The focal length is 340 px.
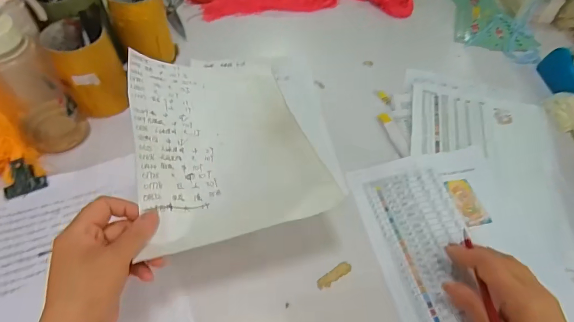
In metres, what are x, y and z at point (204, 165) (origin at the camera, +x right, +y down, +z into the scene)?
(-0.100, 0.006, 0.407)

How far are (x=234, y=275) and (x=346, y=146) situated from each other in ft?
0.81

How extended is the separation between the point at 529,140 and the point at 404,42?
0.949 ft

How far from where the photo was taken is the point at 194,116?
44.6cm

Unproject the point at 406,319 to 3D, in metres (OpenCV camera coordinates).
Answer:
(0.131, 0.174, 0.367)

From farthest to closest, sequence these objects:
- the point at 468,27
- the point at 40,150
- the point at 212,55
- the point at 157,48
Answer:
the point at 468,27, the point at 212,55, the point at 157,48, the point at 40,150

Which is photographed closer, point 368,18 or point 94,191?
point 94,191

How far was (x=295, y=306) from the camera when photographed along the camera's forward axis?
0.37 meters

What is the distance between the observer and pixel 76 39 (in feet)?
1.61

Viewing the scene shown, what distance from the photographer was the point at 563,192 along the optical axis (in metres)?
0.46

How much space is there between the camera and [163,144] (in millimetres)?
400

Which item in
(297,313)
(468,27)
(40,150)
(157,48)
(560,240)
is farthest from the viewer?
(468,27)

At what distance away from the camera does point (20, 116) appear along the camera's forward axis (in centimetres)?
46.7

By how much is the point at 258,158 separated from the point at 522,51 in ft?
1.92

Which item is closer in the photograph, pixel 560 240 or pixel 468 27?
pixel 560 240

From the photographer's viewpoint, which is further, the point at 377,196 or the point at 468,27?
the point at 468,27

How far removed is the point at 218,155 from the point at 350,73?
1.036ft

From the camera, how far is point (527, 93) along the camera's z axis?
0.59m

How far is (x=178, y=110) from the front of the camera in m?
0.44

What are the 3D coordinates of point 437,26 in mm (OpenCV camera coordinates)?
(312, -281, 699)

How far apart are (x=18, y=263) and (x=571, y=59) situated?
861 mm

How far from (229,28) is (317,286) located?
20.86 inches

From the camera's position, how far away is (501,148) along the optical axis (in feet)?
1.66
